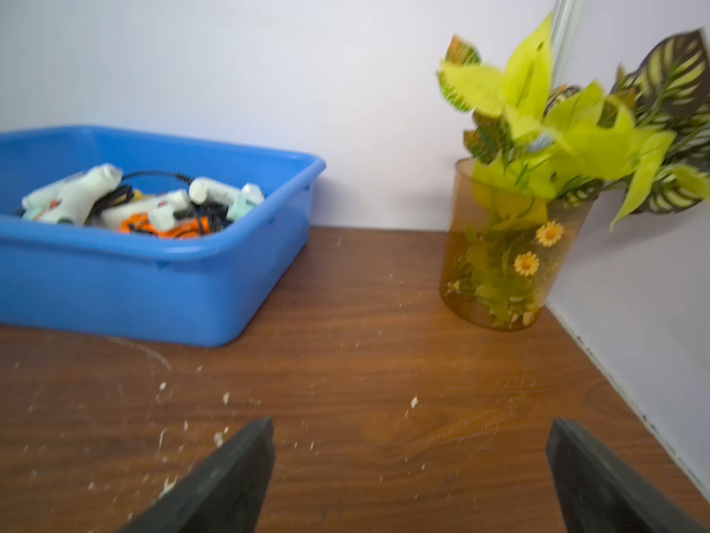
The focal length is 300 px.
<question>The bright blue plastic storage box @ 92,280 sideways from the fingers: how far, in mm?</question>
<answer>265 mm left</answer>
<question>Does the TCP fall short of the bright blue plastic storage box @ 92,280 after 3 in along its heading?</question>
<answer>yes</answer>
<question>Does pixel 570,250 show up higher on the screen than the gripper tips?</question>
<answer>yes</answer>
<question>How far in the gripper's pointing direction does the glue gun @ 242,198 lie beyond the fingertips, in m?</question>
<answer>0.340 m</answer>
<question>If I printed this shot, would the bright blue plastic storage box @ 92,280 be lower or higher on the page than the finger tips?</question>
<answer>higher</answer>
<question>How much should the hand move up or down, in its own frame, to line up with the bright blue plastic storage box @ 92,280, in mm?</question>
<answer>32 mm down</answer>
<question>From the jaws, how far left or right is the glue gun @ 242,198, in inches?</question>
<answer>8.8 in left</answer>
